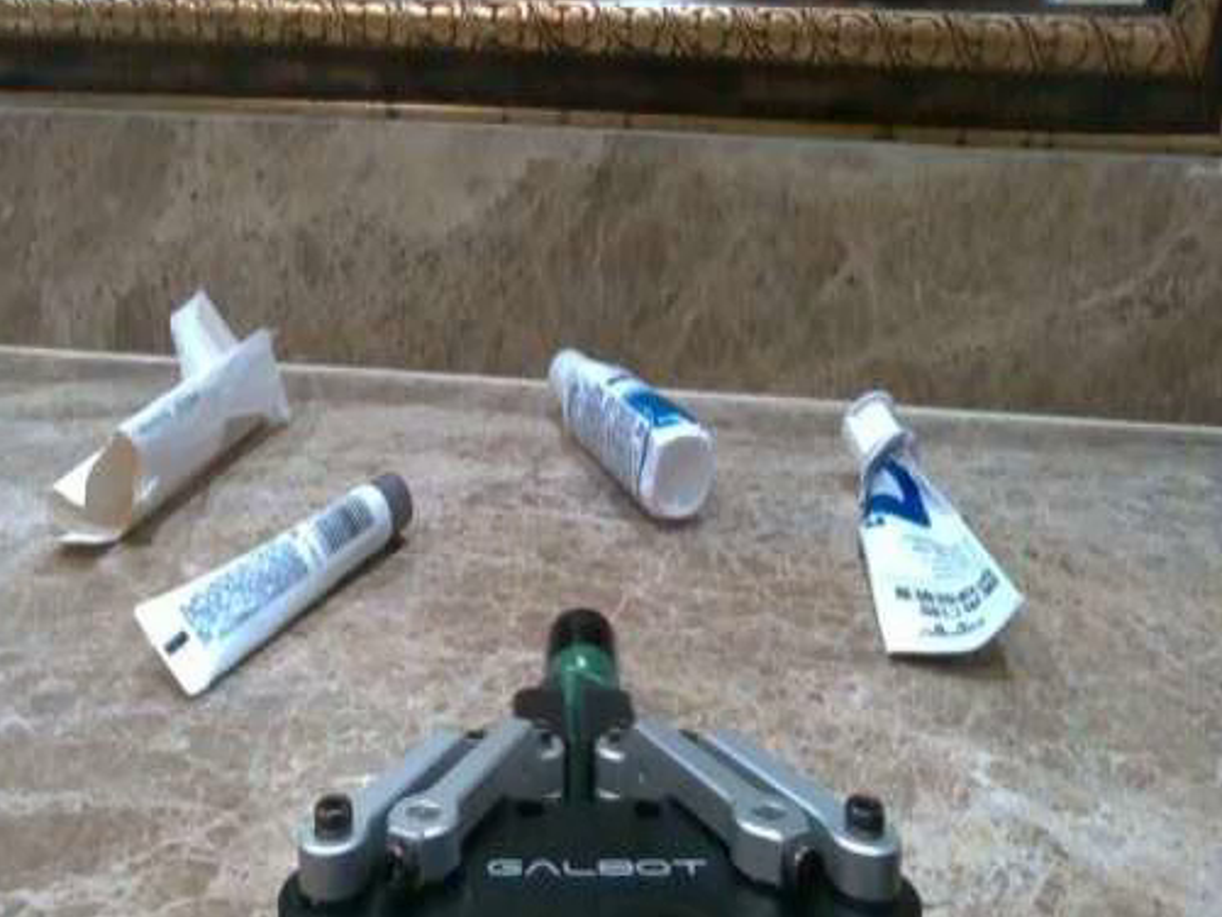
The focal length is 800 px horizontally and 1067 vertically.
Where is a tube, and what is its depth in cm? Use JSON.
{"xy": [206, 625], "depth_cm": 27.3}
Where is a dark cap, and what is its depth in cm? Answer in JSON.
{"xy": [389, 484], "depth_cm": 34.2}
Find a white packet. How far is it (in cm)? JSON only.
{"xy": [225, 393], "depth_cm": 39.8}
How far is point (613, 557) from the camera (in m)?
0.34
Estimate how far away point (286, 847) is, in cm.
21.4
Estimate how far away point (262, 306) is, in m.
0.53
